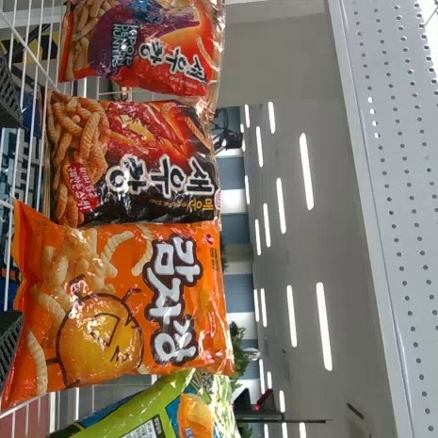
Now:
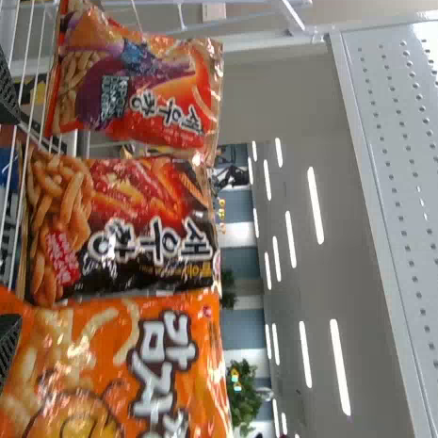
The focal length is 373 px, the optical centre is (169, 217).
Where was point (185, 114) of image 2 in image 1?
[189, 63]
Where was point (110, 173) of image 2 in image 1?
[123, 114]
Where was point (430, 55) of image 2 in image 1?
[419, 9]
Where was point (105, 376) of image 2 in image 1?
[125, 284]
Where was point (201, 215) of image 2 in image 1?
[204, 156]
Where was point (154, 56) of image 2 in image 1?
[161, 5]
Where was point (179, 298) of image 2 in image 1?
[185, 226]
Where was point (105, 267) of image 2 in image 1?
[120, 198]
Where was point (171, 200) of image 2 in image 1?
[178, 140]
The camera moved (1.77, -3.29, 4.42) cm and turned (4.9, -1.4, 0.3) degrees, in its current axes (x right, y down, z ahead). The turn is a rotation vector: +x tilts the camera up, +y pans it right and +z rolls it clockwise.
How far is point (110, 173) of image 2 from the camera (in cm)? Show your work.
In image 1: (123, 114)
Lens distortion: small
Corrected for the turn = (123, 114) rotated by (-4.9, 1.4, -0.3) degrees = (133, 148)
Disparity in y = 148 - 173 = -25 px
Pixels from centre = 148 - 217 = -69 px
Depth = (focal length * move down - pixels from centre * move ahead) / disparity = (373 * (-3.29) - (-69) * 4.42) / (-25) = (-1227.17 - (-304.98)) / (-25) = -922.19 / (-25) = 36.9 cm
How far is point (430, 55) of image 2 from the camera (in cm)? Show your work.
In image 1: (419, 9)
Lens distortion: small
Corrected for the turn = (419, 9) rotated by (-4.9, 1.4, -0.3) degrees = (420, 45)
Disparity in x = 420 - 430 = -10 px
Pixels from centre = 420 - 169 = 251 px
Depth = (focal length * move right - pixels from centre * move ahead) / disparity = (373 * 1.77 - 251 * 4.42) / (-10) = (660.21 - 1109.42) / (-10) = -449.21 / (-10) = 44.9 cm
